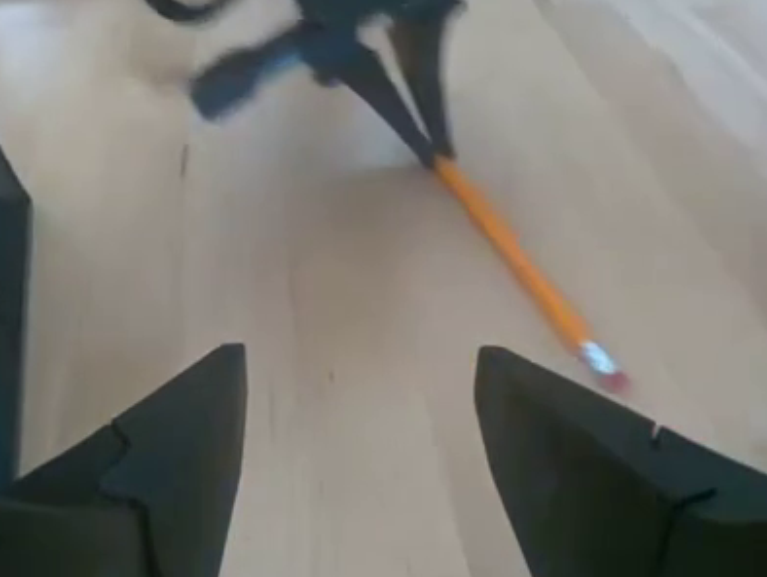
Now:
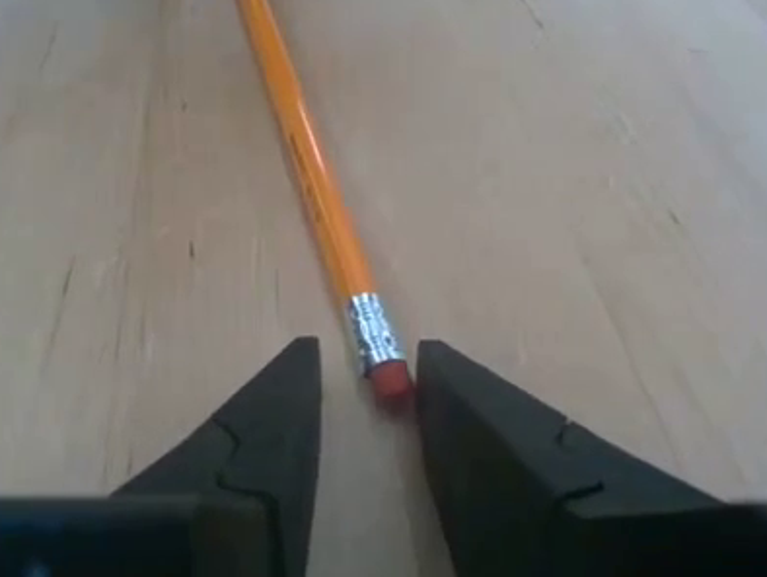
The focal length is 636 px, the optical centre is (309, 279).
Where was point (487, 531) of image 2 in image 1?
on the gripper
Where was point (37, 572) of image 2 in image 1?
on the gripper
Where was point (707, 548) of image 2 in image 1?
on the gripper
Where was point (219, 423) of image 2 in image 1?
on the gripper
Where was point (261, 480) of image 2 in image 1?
on the gripper
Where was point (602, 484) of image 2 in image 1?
on the gripper
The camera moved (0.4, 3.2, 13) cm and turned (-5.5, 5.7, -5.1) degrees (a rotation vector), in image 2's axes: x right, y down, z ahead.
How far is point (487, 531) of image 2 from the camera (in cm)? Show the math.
In image 1: it moves with the camera, so can't triangulate
Estimated depth ≈ 7.5 cm
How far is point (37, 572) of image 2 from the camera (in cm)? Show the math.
In image 1: it moves with the camera, so can't triangulate
Estimated depth ≈ 3.6 cm
